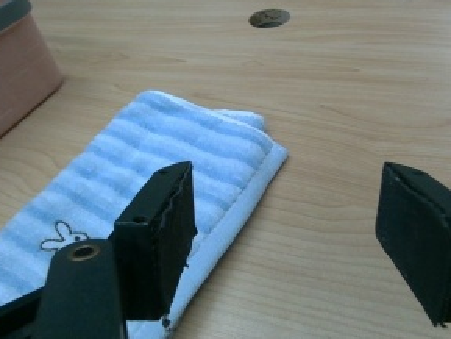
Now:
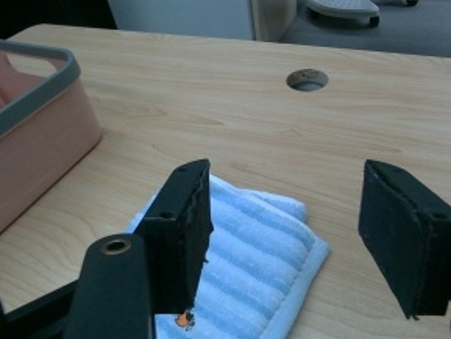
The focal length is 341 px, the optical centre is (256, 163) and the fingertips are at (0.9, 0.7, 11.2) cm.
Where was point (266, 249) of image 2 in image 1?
[223, 154]
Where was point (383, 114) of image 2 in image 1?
[343, 41]
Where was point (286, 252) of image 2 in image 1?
[243, 153]
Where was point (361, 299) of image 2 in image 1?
[318, 193]
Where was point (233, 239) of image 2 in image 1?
[191, 149]
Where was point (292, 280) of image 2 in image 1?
[249, 177]
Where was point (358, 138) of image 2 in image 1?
[318, 62]
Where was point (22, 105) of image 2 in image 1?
out of view
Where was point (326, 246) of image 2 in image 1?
[285, 151]
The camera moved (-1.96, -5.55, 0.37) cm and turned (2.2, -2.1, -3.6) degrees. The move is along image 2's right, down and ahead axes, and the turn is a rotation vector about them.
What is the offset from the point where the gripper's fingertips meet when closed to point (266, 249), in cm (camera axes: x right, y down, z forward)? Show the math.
Same point in image 1: (223, 154)
Lens distortion: small
Corrected for the turn = (223, 154) rotated by (-2.2, 2.1, 3.6) degrees = (236, 165)
Shift in y = 165 - 249 = -84 px
Pixels from centre = 165 - 163 = 2 px
Depth = (focal length * move down - pixels from centre * move ahead) / shift = (341 * (-5.55) - 2 * 0.37) / (-84) = (-1892.55 - 0.74) / (-84) = -1893.29 / (-84) = 22.5 cm
Right of the camera = (x - centre x) * depth / focal length = (266 - 256) * 22.5 / 341 = 0.7 cm
Down from the camera = (y - centre y) * depth / focal length = (249 - 163) * 22.5 / 341 = 5.7 cm
Offset = (right, down, depth) - fingertips = (0.7, 5.7, 22.5) - (0.9, 0.7, 11.2) = (-0.2, 5.0, 11.3) cm
Would closing now pinch that exact spot? no
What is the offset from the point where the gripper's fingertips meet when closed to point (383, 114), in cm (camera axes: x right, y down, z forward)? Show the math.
Same point in image 1: (343, 41)
Lens distortion: small
Corrected for the turn = (343, 41) rotated by (-2.2, 2.1, 3.6) degrees = (362, 60)
Shift in y = 60 - 114 = -54 px
Pixels from centre = 60 - 163 = -103 px
Depth = (focal length * move down - pixels from centre * move ahead) / shift = (341 * (-5.55) - (-103) * 0.37) / (-54) = (-1892.55 - (-38.11)) / (-54) = -1854.44 / (-54) = 34.3 cm
Right of the camera = (x - centre x) * depth / focal length = (383 - 256) * 34.3 / 341 = 12.8 cm
Down from the camera = (y - centre y) * depth / focal length = (114 - 163) * 34.3 / 341 = -4.9 cm
Offset = (right, down, depth) - fingertips = (12.8, -4.9, 34.3) - (0.9, 0.7, 11.2) = (11.9, -5.6, 23.1) cm
Would closing now pinch that exact spot? no
